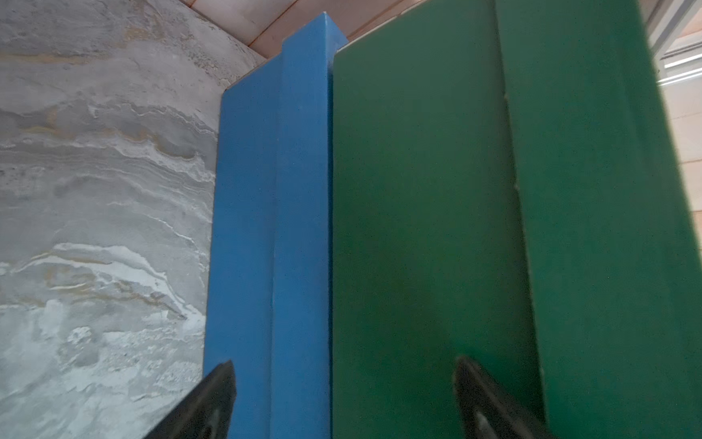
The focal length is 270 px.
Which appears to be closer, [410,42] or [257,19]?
[410,42]

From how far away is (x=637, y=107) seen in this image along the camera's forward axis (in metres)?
0.07

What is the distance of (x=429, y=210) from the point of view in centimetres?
10.6

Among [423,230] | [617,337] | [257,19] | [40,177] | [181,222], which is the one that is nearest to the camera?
[617,337]

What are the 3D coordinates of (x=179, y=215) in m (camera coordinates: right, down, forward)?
(-0.123, -0.003, 0.191)

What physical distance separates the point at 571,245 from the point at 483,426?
0.06 meters

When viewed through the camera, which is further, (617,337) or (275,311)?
(275,311)

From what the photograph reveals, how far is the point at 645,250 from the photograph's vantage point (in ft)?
0.23

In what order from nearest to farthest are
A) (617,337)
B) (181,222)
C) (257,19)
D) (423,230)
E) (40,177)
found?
(617,337) → (423,230) → (40,177) → (181,222) → (257,19)

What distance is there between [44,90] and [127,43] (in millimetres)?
60

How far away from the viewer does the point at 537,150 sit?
85mm

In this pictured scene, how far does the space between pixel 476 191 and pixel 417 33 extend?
2.91 inches

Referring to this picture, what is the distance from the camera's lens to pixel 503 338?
0.09 meters

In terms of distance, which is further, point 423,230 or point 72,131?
point 72,131

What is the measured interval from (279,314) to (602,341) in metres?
0.12

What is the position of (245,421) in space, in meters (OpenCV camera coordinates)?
(-0.062, 0.110, 0.157)

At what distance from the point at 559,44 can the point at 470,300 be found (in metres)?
0.08

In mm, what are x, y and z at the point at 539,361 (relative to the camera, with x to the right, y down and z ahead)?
(53, 37, 77)

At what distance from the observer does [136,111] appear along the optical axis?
17.7cm

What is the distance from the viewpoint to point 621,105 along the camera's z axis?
2.95 inches

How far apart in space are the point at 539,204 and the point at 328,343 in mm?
96

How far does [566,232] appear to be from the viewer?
78 mm

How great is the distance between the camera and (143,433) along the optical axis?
15.8 centimetres
